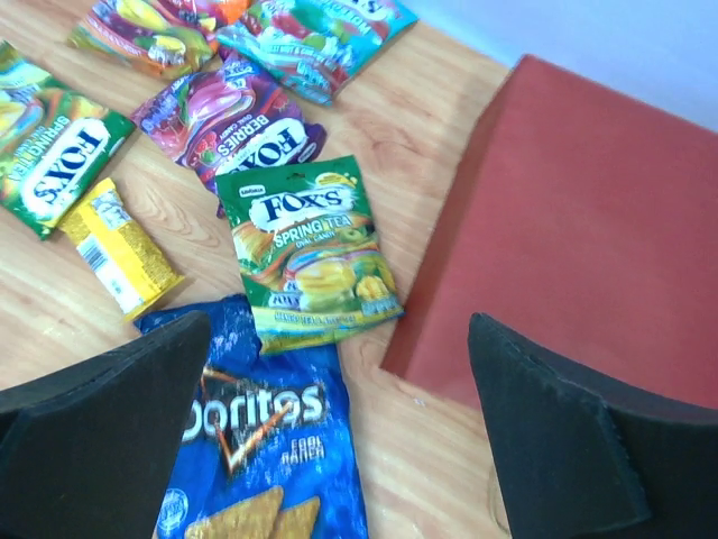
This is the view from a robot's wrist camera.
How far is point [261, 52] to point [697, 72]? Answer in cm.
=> 39.9 cm
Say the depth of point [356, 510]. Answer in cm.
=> 35.2 cm
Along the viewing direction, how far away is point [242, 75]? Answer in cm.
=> 40.9 cm
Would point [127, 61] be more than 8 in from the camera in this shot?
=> yes
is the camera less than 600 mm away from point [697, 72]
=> yes
